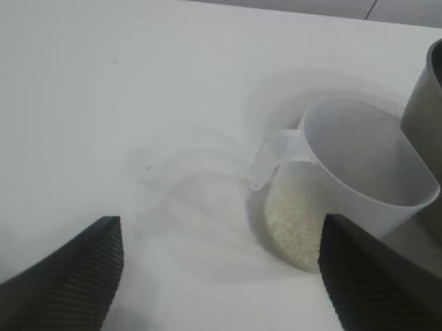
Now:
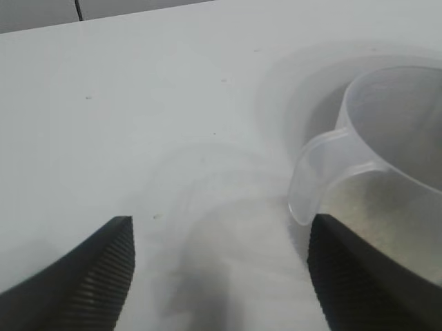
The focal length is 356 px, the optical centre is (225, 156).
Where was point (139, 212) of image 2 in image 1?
[137, 162]
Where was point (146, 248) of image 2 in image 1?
[137, 188]
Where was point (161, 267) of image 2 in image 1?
[146, 204]
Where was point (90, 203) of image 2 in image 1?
[101, 145]
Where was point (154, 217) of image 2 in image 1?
[147, 168]
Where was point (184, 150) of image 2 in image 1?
[181, 126]
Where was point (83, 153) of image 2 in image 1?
[102, 107]
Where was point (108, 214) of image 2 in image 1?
[113, 157]
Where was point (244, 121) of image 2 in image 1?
[235, 116]
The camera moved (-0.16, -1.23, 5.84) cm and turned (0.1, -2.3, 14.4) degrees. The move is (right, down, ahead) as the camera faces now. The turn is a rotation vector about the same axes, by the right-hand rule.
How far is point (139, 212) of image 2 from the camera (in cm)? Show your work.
Match in image 1: (137, 162)
Lens distortion: small
With the camera's turn undone = (137, 162) rotated by (-0.1, 2.3, -14.4) degrees = (156, 182)
Parallax in y = 182 - 212 = -30 px
Pixels from centre = 182 - 156 = 26 px
Depth = (focal length × move down - pixels from centre × move ahead) / parallax = (356 × (-1.23) - 26 × 5.84) / (-30) = (-437.88 - 151.84) / (-30) = -589.72 / (-30) = 19.7 cm
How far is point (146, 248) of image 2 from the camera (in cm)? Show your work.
Match in image 1: (137, 188)
Lens distortion: small
With the camera's turn undone = (137, 188) rotated by (-0.1, 2.3, -14.4) degrees = (163, 207)
Parallax in y = 207 - 248 = -41 px
Pixels from centre = 207 - 156 = 51 px
Depth = (focal length × move down - pixels from centre × move ahead) / parallax = (356 × (-1.23) - 51 × 5.84) / (-41) = (-437.88 - 297.84) / (-41) = -735.72 / (-41) = 17.9 cm
